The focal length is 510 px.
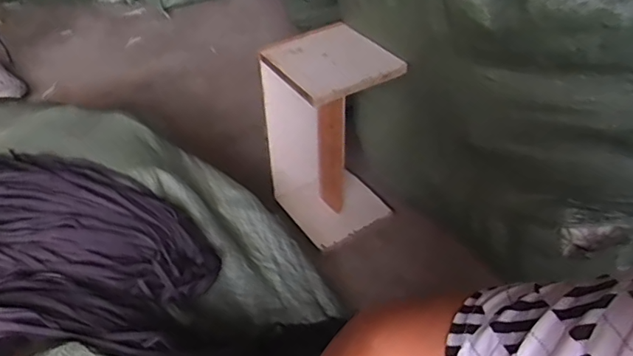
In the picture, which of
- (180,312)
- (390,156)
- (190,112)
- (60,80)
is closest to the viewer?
(180,312)

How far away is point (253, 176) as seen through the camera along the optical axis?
160.5cm

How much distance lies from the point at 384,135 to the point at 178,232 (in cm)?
54.9

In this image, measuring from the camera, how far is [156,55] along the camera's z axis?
2.00 metres

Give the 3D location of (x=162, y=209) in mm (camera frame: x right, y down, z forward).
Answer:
(-237, 48, 778)

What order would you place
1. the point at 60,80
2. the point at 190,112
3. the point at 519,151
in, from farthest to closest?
the point at 60,80 → the point at 190,112 → the point at 519,151

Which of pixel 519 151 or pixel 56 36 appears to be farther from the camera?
pixel 56 36

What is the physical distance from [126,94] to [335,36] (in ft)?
3.39

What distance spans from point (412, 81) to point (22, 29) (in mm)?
1774

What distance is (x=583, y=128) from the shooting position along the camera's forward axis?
31.14 inches

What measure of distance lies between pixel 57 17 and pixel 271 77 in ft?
5.20

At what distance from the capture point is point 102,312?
64.2 cm

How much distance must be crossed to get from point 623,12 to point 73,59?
6.288 feet

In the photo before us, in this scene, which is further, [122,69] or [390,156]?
[122,69]

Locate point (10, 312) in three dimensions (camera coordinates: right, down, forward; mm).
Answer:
(-347, 153, 573)

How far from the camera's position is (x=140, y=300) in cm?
70.6

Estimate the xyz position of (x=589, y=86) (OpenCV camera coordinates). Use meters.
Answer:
(0.406, -0.137, 0.753)

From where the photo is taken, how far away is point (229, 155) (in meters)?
1.60

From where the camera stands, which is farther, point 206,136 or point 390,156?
point 206,136

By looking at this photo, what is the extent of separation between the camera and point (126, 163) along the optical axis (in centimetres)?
82.5

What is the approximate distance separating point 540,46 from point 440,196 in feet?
1.33

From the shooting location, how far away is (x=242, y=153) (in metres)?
1.60

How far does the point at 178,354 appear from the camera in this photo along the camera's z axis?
67.6 centimetres
